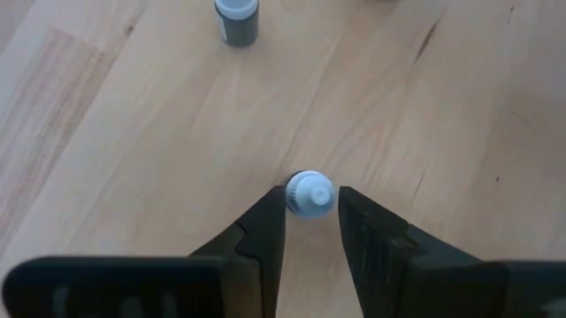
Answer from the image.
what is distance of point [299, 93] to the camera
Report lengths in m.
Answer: 0.141 m
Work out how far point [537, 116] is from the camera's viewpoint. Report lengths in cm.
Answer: 15.3 cm
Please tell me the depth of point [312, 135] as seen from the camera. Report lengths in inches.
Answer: 5.5 in
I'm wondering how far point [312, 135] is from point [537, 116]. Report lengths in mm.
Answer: 124 mm
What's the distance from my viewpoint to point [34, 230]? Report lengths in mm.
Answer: 122 mm
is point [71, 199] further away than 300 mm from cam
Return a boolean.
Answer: False
